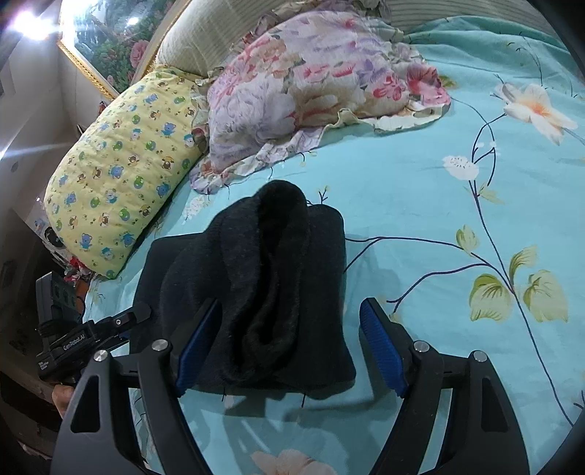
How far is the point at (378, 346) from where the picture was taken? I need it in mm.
approximately 85 millimetres
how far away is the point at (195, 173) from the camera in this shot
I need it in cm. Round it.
approximately 43 centimetres
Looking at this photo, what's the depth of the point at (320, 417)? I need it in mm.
approximately 113 millimetres
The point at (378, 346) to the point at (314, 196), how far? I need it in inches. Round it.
approximately 7 inches
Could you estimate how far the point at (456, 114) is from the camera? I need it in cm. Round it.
approximately 16 centimetres
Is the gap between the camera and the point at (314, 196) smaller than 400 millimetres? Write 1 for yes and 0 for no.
1
